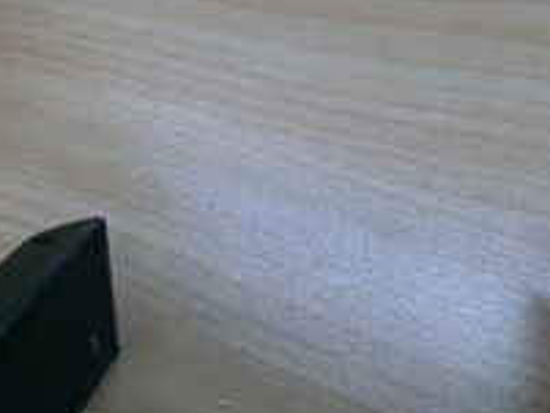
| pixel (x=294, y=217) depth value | 0.114 metres |
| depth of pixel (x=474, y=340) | 0.101 metres |
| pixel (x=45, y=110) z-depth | 0.130 metres |
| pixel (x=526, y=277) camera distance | 0.106 metres |
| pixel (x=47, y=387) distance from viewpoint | 0.070 metres |
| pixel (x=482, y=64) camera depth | 0.130 metres |
